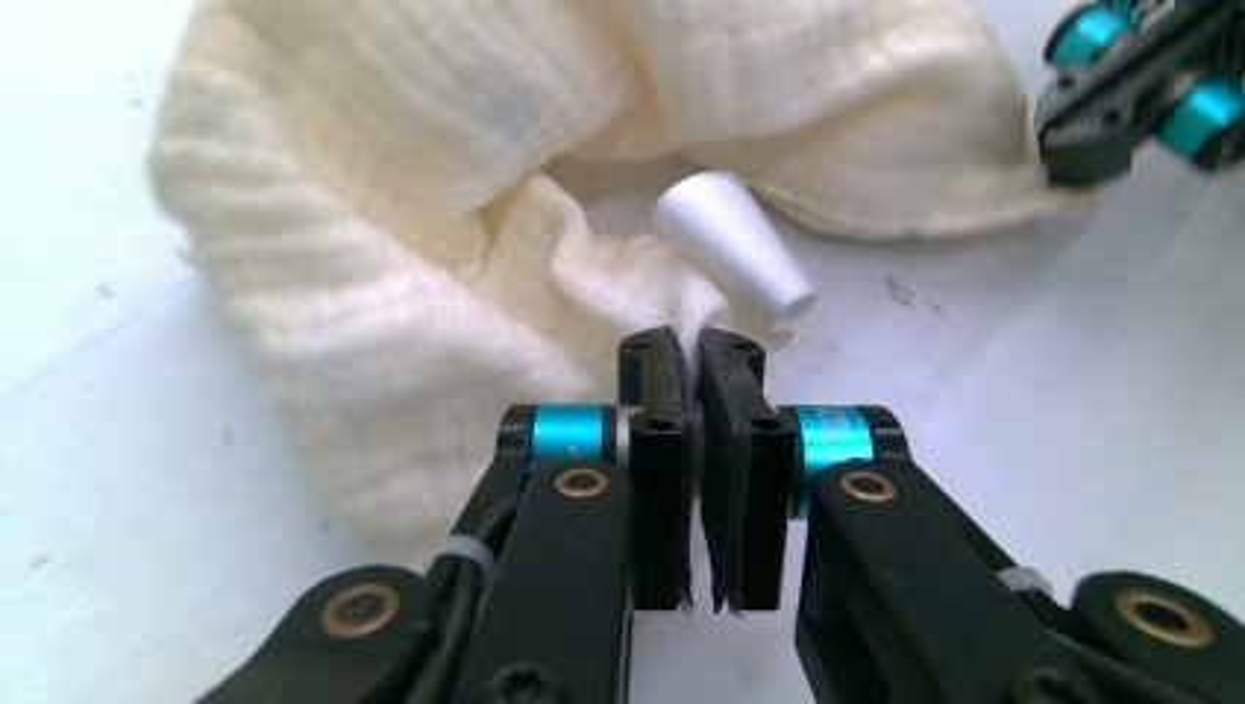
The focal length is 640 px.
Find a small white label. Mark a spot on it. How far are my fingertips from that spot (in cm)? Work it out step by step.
Where the fingertips would meet: at (677, 394), depth ≈ 11.4 cm
Small white label: at (729, 259), depth ≈ 14.3 cm
Ahead = object depth − fingertip depth = 14.3 − 11.4 = 2.9 cm
Right of the fingertips ≈ 1.4 cm
Down from the fingertips ≈ -2.8 cm
Distance = √(ahead² + right² + down²) = √(2.9² + 1.4² + (-2.8)²) = 4.3 cm
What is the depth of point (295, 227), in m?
0.11
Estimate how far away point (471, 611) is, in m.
0.06
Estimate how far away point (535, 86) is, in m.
0.14
